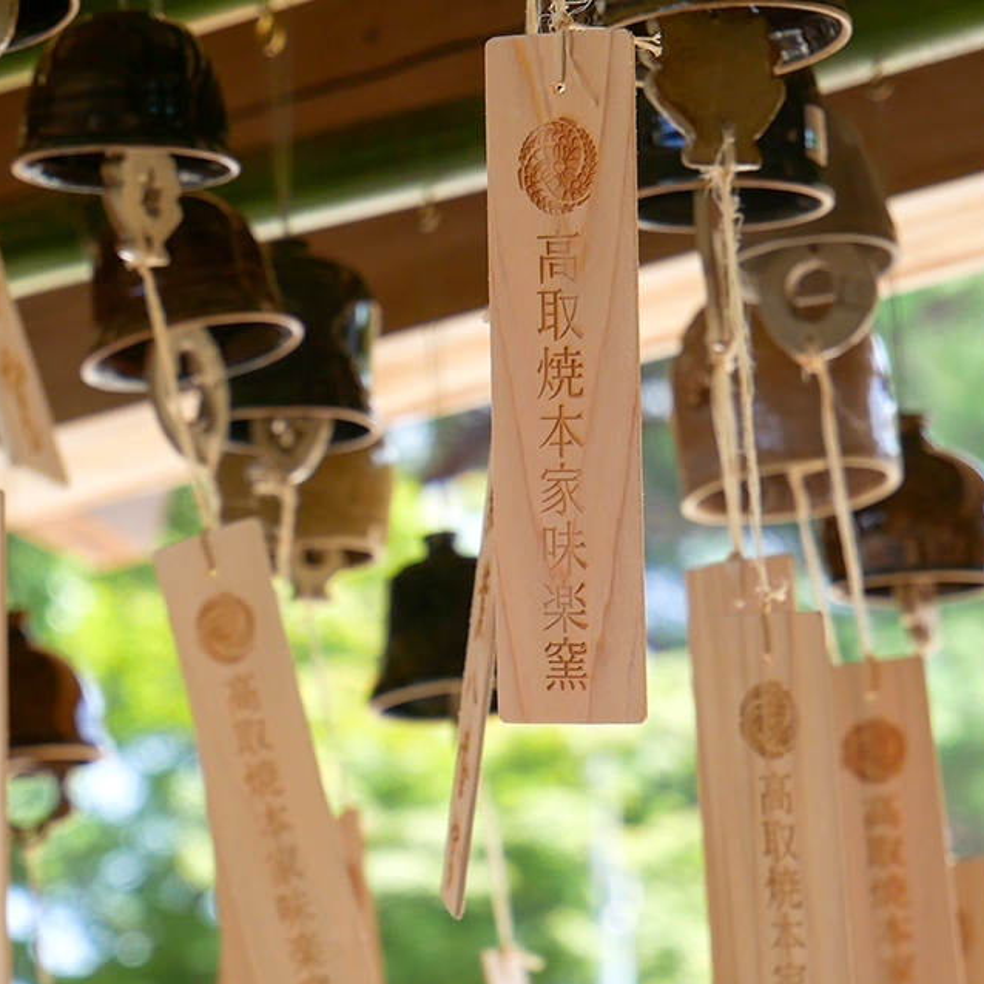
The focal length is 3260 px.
Which one is farther, camera-wise: pixel (943, 196) or the bell rim seen at (218, 320)?
1: the bell rim seen at (218, 320)
2: pixel (943, 196)
2: pixel (943, 196)
Depth to the wooden tag seen at (565, 375), please.
1: 0.543 m
2: 0.816 m
2: 0.816 m
Please tell me the depth of the glazed brown bell seen at (785, 427) as seen from the camera.
1: 1.802 m
2: 1.095 m
2: 1.095 m
Less than 1.7 m between the lens and the ceramic wind chime bell seen at (927, 535)?
1: No
2: Yes
2: Yes
I need to know: is pixel (431, 657) nearer the camera than pixel (636, 3) is?
1: Yes
2: No
2: No
How much is the distance from the glazed brown bell seen at (785, 427) to the wooden tag seen at (565, 375)?
1: 0.297 m
2: 0.188 m
1: 0.297 m
How far is pixel (185, 125) from me, looking through this camera?
1: 2.457 m
2: 0.621 m
3: 0.982 m
4: 1.554 m
3: 0.982 m
I want to know how far the ceramic wind chime bell seen at (927, 535) is from pixel (943, 196).
1: 0.379 m
2: 0.239 m
2: 0.239 m
